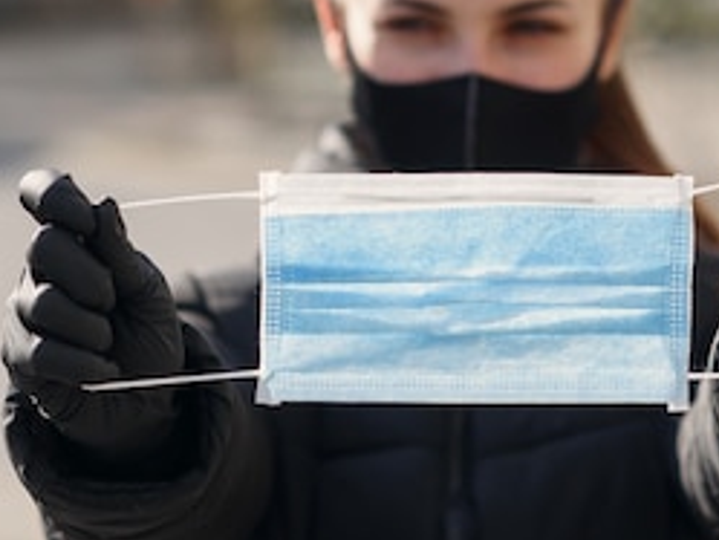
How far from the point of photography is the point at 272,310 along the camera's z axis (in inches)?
79.2

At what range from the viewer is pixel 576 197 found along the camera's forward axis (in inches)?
79.4

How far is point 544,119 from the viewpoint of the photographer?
241 centimetres

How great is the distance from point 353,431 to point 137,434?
39 cm

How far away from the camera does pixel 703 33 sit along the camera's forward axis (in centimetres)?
2804

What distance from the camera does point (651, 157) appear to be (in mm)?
2605

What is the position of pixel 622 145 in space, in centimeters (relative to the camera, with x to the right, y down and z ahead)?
(26, -12, 260)

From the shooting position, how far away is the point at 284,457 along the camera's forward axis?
2417 mm

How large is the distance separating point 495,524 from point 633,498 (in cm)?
13

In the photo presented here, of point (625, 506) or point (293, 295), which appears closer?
point (293, 295)

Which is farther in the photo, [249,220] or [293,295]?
[249,220]

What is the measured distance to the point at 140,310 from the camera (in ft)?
6.40

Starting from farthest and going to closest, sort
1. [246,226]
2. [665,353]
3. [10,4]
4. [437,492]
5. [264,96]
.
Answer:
1. [10,4]
2. [264,96]
3. [246,226]
4. [437,492]
5. [665,353]

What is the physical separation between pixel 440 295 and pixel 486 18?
16.9 inches

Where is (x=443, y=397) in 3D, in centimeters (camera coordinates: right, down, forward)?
(6, 10, 204)

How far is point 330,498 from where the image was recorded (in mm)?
2424

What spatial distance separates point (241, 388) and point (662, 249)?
45 cm

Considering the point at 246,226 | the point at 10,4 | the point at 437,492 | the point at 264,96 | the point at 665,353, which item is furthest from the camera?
the point at 10,4

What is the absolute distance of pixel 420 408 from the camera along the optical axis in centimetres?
242

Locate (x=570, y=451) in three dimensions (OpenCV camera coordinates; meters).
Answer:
(0.19, 0.17, 2.43)

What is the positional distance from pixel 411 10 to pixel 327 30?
19 cm

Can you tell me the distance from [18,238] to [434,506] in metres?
11.4

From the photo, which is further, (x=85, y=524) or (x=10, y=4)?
(x=10, y=4)
